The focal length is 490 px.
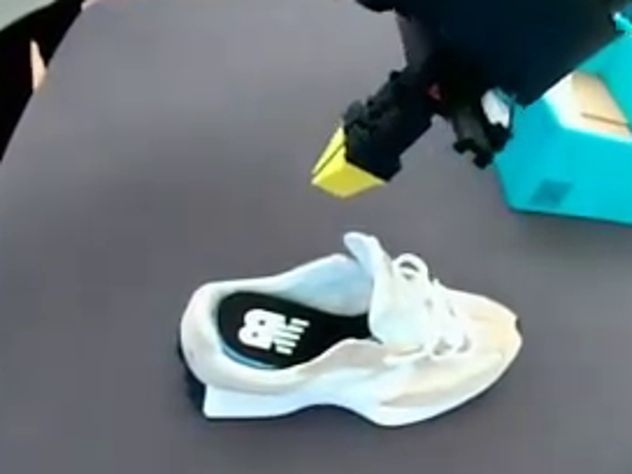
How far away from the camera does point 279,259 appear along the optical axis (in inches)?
19.28

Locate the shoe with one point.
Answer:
[347,335]

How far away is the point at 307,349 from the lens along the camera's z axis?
14.45 inches

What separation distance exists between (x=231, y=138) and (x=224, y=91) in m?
0.100

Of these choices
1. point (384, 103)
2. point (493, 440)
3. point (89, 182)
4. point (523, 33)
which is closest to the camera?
point (523, 33)

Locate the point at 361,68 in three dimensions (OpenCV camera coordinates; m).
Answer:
(0.063, -0.254, 0.697)

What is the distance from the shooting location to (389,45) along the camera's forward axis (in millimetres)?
745

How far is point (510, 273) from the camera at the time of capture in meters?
0.499

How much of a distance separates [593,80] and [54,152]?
85.8 centimetres

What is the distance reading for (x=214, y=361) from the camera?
330mm

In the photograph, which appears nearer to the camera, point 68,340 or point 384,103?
point 384,103

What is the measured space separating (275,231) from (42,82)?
0.505 meters

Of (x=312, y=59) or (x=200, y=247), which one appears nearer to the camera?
(x=200, y=247)

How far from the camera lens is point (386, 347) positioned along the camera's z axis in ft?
1.074

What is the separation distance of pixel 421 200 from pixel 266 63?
322mm

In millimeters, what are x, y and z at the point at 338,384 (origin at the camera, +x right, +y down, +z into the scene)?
(16, 108, 348)

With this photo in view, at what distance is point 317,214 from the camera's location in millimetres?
525

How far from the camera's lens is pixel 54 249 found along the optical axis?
1.612ft
